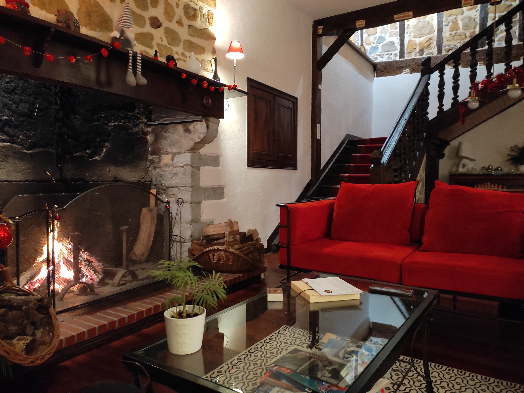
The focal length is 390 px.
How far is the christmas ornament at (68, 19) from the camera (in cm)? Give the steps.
Opposite edges: (56, 16), (79, 25)
Real span: about 15.3 cm
Span in pixels = sqrt((79 - 56)^2 + (25 - 16)^2) = 25 px
Depth = focal length * real span / span in pixels = 390 * 15.3 / 25 = 238.7 cm
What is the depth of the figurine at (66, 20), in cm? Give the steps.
Opposite edges: (56, 16), (79, 24)
Real span: about 15.2 cm
Span in pixels = sqrt((79 - 56)^2 + (24 - 16)^2) = 24 px
Depth = focal length * real span / span in pixels = 390 * 15.2 / 24 = 247.0 cm
